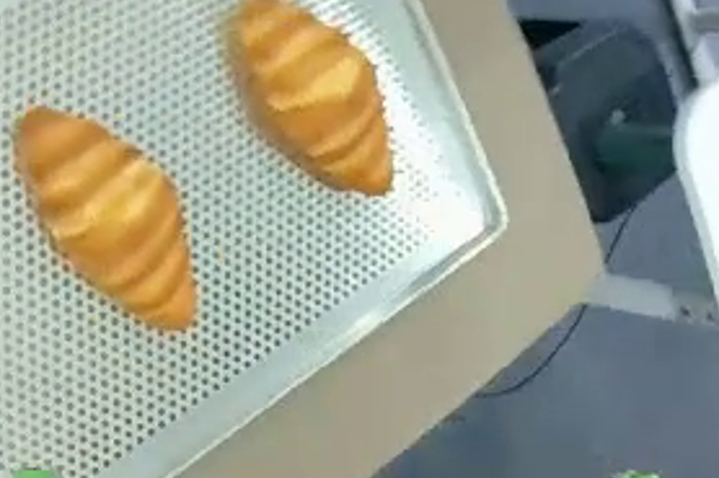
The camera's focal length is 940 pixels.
In real life, the croissant at x=109, y=207 is about 5.5in long.
Edge to edge, the croissant at x=109, y=207 spans 2.7in.
In this image, the depth of the croissant at x=109, y=207 is roughly 18.8in.
